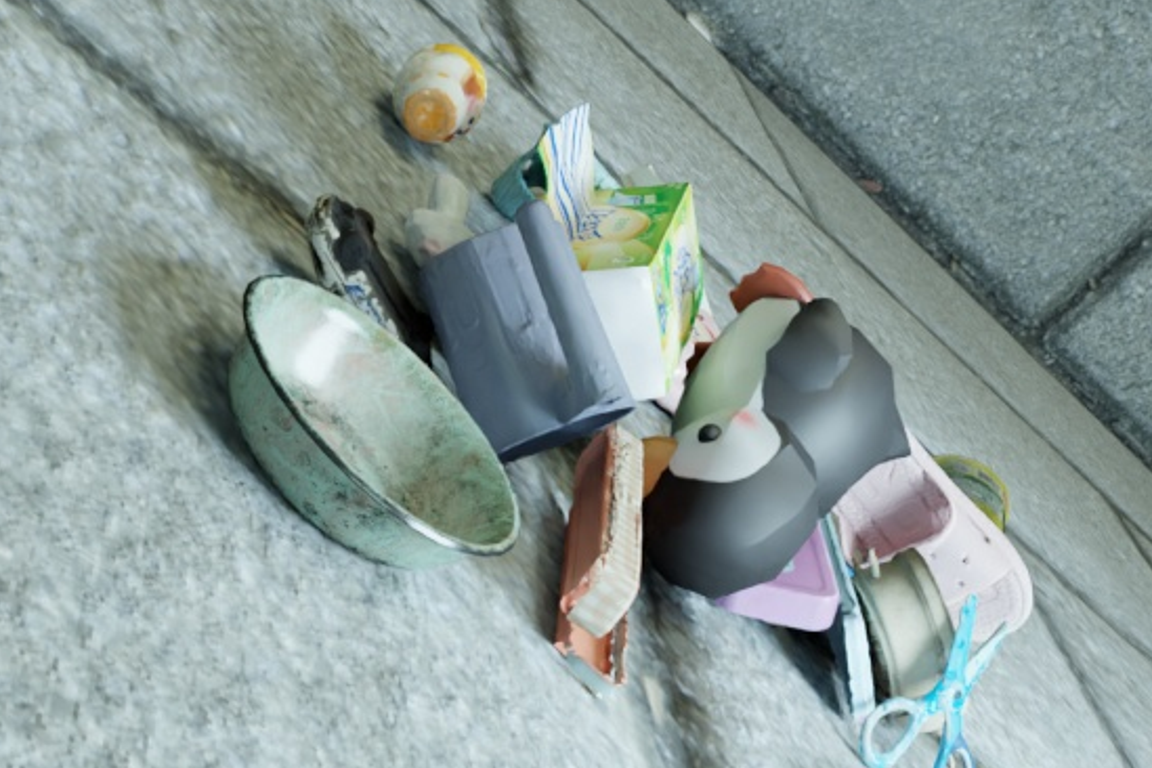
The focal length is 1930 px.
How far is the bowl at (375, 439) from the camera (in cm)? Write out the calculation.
Edge pixels: (258, 278), (495, 555)
Actual span ≈ 15.6 cm
Span in pixels = √((495 − 258)² + (555 − 278)²) = 365 px
Distance = focal length × actual span ÷ span in pixels = 1930 × 15.6 ÷ 365 = 82.5 cm
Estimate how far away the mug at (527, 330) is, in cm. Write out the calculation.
Edge pixels: (477, 235), (562, 445)
Actual span ≈ 11.2 cm
Span in pixels = √((562 − 477)² + (445 − 235)²) = 227 px
Distance = focal length × actual span ÷ span in pixels = 1930 × 11.2 ÷ 227 = 95.2 cm
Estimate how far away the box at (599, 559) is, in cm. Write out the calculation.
Edge pixels: (618, 424), (590, 689)
Actual span ≈ 13.1 cm
Span in pixels = √((618 − 590)² + (689 − 424)²) = 266 px
Distance = focal length × actual span ÷ span in pixels = 1930 × 13.1 ÷ 266 = 95.0 cm
